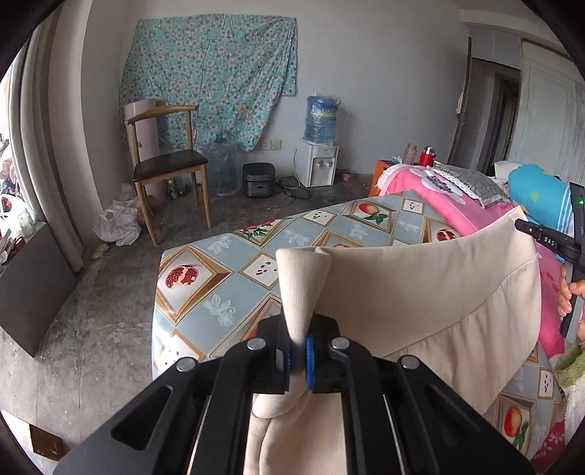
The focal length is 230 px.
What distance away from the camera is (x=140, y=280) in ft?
2.93

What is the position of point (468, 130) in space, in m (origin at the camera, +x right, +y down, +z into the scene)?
(2.477, -1.636, 2.114)

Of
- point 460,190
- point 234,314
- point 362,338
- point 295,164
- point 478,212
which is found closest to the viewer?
point 362,338

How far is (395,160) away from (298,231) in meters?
1.09

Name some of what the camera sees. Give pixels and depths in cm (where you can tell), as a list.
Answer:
- wooden chair (168, 172): 93.1 cm
- beige garment (421, 292)

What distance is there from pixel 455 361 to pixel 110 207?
5.079 feet

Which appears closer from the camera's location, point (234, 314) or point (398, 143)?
point (234, 314)

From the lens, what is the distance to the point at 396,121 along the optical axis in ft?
5.99

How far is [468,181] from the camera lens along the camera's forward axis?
0.69m

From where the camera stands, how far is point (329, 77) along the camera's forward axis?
1.45 m

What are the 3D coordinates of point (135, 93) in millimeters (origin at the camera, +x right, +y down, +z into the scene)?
(-1139, -1103, 1034)

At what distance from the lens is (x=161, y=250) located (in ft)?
3.51

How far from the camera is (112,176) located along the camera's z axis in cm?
105.1

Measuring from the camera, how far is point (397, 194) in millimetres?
629

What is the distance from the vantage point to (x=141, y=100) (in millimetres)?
983

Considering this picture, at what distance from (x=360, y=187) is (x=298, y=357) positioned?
1989 millimetres

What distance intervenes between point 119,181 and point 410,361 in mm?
1684

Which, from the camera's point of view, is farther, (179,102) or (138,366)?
(179,102)
